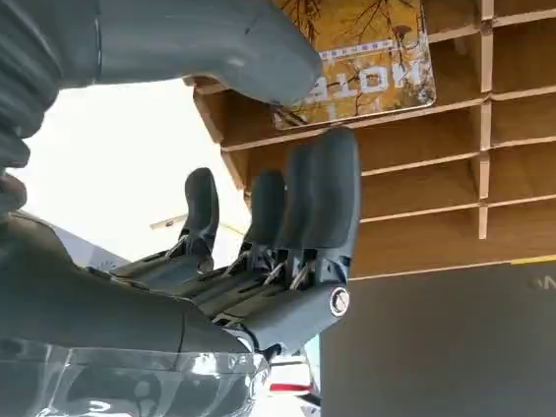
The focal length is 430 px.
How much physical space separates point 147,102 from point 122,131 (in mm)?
44

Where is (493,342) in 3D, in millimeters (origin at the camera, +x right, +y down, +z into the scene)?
(141, 88, 265)

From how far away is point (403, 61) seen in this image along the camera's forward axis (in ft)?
0.453

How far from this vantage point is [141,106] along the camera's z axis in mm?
300

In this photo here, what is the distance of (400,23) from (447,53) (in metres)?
0.037

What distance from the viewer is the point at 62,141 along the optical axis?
0.338 m

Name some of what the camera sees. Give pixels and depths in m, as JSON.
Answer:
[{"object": "orange card", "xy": [365, 39], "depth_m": 0.142}]

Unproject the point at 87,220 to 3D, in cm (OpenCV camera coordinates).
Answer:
(-21.1, 1.4, 49.4)

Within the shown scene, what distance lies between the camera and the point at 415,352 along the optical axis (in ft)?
0.901

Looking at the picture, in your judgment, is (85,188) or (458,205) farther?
(85,188)

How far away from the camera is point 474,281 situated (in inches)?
11.49

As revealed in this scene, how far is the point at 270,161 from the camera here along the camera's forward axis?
196mm

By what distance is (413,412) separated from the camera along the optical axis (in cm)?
25.4

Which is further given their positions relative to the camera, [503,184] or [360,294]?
[360,294]

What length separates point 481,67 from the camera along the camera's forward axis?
0.145 meters

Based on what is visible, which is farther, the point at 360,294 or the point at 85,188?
the point at 85,188

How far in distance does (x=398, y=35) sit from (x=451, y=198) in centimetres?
8.0

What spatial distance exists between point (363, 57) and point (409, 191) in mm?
74
